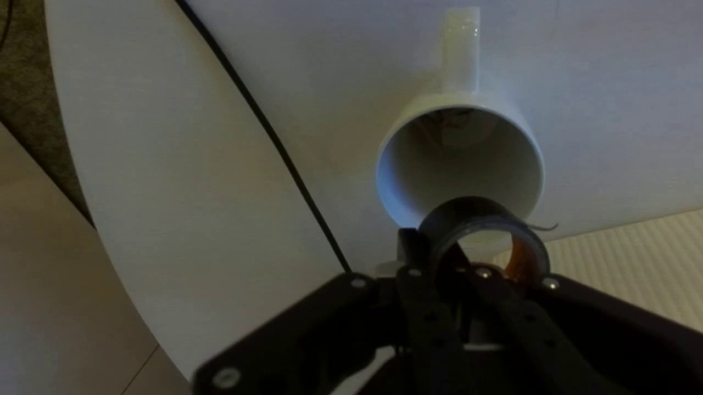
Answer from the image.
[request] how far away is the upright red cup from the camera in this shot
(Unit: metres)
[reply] I can't answer that: there isn't an upright red cup in the photo.
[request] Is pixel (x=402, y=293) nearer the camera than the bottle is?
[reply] I don't see the bottle anywhere in the frame.
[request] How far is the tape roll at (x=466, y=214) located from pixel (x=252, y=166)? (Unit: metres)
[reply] About 0.254 m
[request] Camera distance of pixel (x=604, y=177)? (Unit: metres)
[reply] About 0.287 m
